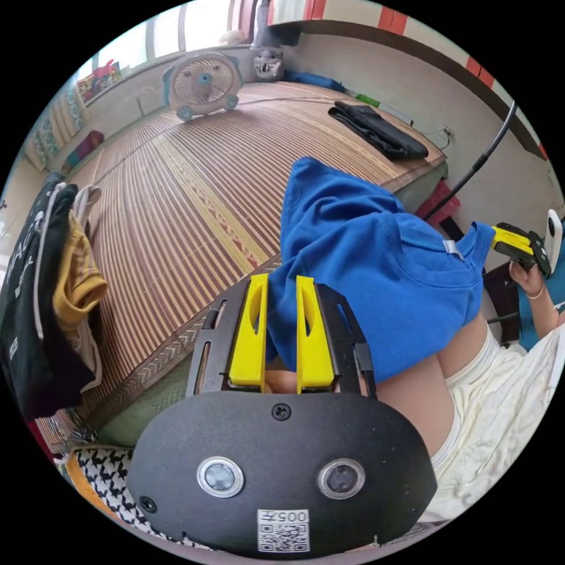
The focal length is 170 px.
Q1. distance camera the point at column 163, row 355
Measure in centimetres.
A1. 18.2 centimetres

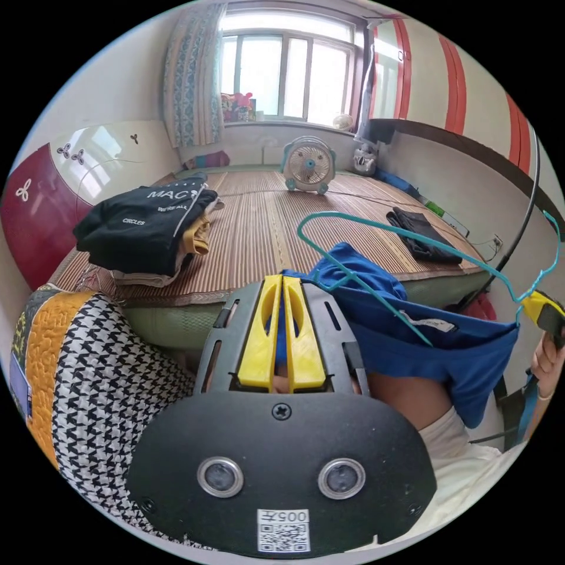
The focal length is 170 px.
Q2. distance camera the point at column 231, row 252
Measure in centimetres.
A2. 49.6 centimetres

